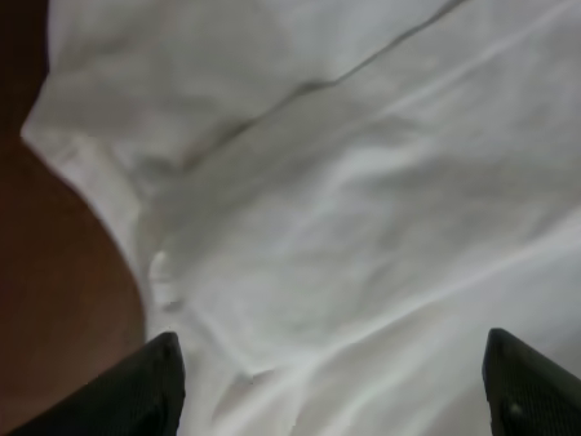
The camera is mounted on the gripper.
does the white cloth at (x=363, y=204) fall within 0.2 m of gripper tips yes
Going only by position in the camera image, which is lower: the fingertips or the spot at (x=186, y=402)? the spot at (x=186, y=402)
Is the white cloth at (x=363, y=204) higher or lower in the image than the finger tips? higher
